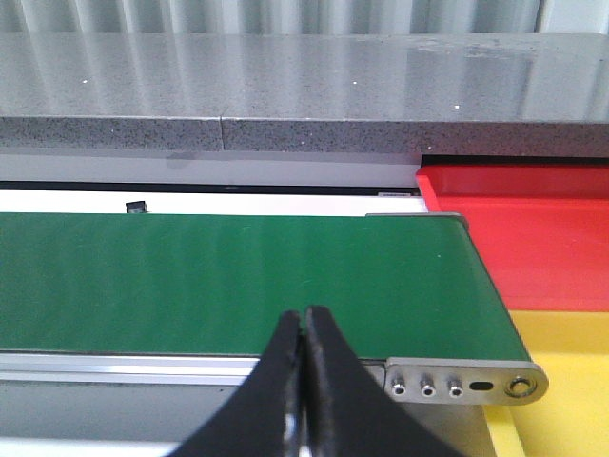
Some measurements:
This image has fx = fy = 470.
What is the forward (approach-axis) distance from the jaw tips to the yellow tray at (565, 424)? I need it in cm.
12.5 centimeters
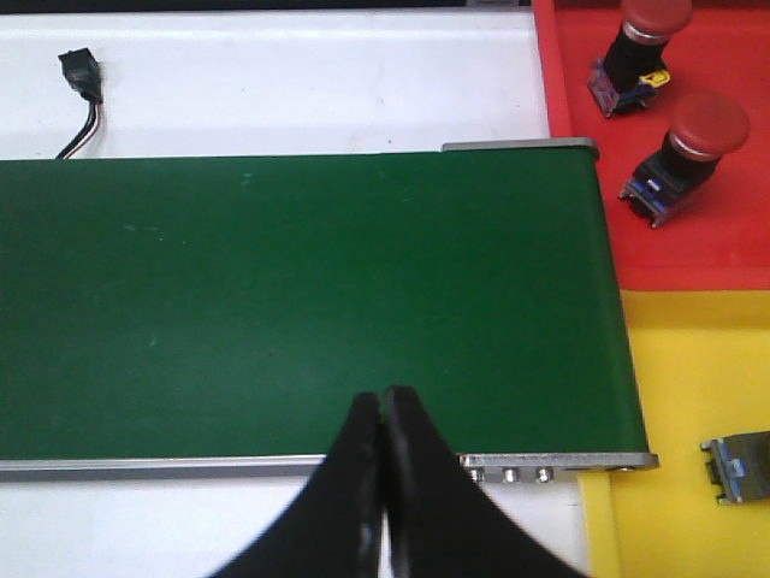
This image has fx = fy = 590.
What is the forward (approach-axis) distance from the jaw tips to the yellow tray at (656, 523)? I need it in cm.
13.4 centimeters
